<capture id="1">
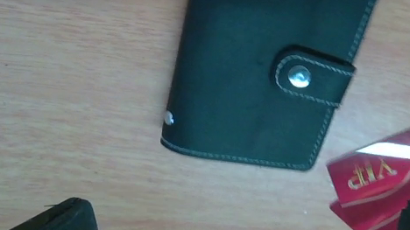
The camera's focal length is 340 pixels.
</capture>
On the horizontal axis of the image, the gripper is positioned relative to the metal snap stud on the left.
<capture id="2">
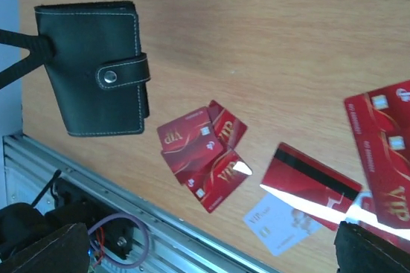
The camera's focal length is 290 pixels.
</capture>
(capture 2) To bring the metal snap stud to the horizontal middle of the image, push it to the right.
